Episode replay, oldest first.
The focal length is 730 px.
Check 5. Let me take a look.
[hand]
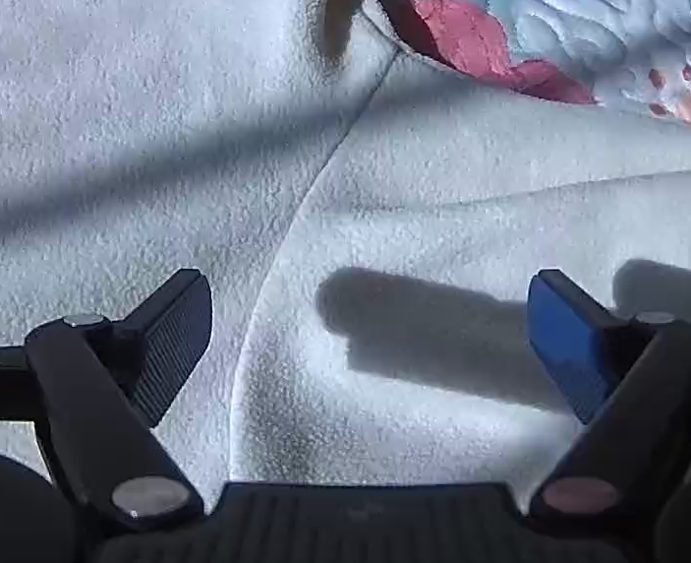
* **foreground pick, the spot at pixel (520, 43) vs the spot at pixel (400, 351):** the spot at pixel (400, 351)
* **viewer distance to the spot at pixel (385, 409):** 190 mm
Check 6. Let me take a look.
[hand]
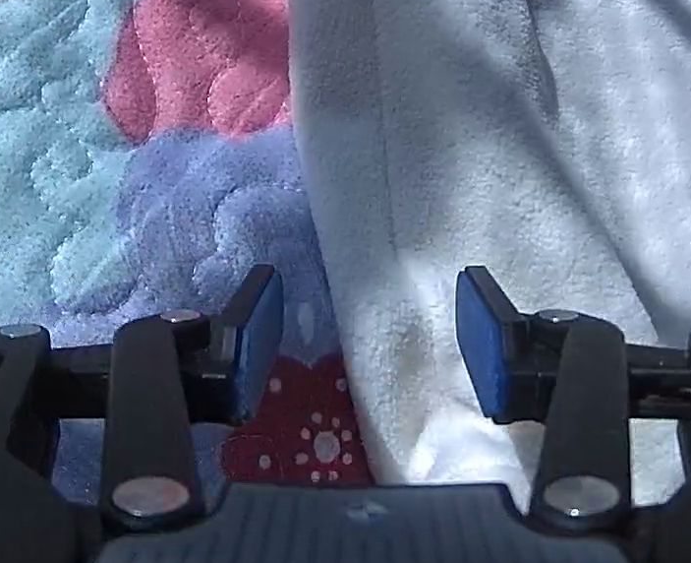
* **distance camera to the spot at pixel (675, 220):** 235 mm
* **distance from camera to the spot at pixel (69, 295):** 165 mm
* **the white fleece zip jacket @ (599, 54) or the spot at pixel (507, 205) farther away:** the white fleece zip jacket @ (599, 54)
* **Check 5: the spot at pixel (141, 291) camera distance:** 192 mm
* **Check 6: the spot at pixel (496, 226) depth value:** 198 mm
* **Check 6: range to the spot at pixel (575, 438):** 74 mm
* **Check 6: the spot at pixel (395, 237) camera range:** 194 mm
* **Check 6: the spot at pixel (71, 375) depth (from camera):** 96 mm
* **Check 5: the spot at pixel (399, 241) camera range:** 210 mm
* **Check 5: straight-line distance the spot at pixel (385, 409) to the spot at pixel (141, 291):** 71 mm
